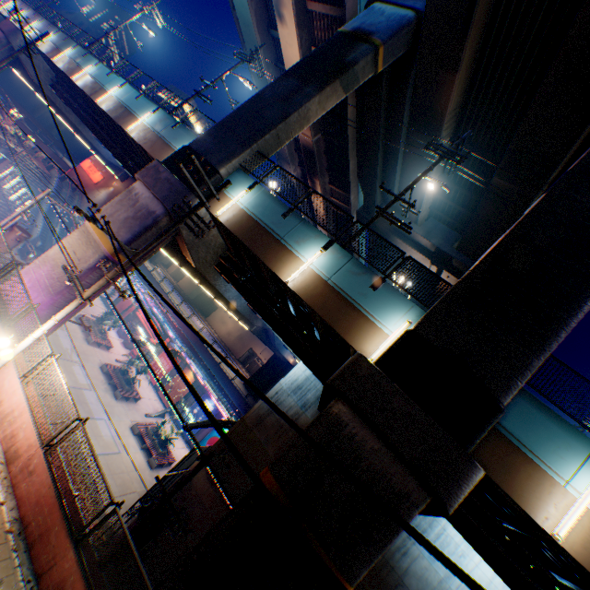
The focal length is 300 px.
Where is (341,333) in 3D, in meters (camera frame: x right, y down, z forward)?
(1.59, 1.31, 10.07)

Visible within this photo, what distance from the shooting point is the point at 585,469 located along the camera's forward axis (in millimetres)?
7355

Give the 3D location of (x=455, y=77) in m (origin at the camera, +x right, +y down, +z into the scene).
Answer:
(8.77, -11.83, 16.08)

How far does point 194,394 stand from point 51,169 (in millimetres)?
52545

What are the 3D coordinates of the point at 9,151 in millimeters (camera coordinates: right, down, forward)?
(-33972, -17069, 35125)

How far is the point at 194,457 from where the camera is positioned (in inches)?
778

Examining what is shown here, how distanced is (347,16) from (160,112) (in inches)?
526

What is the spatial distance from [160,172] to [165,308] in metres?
25.9

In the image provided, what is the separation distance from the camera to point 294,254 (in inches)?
464

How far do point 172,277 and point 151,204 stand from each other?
55679mm

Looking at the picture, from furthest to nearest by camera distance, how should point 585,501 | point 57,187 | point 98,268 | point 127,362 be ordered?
point 57,187 > point 127,362 > point 98,268 > point 585,501

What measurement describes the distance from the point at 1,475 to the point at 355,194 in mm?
34019

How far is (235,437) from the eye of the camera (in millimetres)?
17766

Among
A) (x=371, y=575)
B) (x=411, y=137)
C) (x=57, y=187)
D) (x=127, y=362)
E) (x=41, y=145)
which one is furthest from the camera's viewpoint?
(x=41, y=145)

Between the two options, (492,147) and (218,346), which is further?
(218,346)

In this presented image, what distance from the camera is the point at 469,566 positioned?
44.1 feet

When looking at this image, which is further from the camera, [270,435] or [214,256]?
[270,435]

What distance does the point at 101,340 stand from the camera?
1176 inches

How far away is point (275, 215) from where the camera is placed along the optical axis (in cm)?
1278

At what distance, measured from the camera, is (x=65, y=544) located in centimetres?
687

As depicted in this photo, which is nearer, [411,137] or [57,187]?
[411,137]

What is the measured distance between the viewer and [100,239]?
43.6 feet

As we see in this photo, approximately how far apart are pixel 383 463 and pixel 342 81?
1725cm
